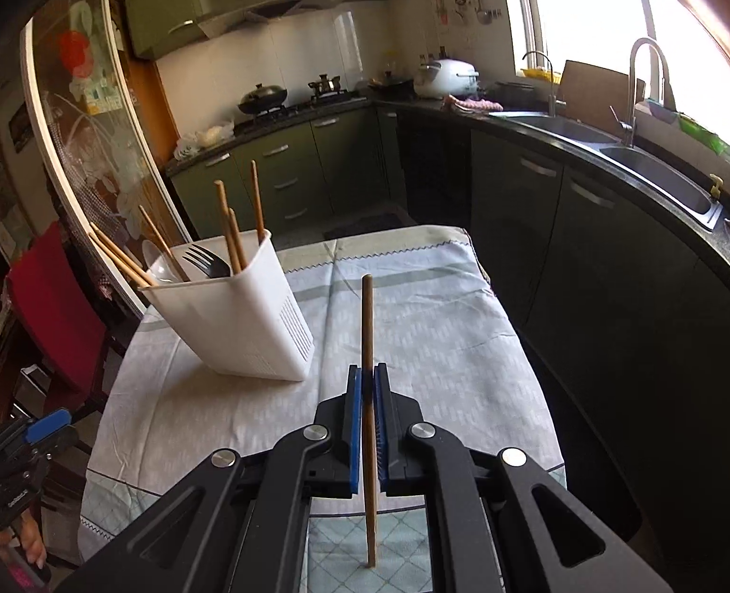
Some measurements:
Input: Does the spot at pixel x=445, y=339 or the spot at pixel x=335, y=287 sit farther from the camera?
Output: The spot at pixel x=335, y=287 is farther.
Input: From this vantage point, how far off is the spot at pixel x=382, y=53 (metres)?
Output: Around 1.64 meters.
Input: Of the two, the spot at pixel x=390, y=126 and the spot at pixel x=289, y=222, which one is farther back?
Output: It's the spot at pixel x=289, y=222.
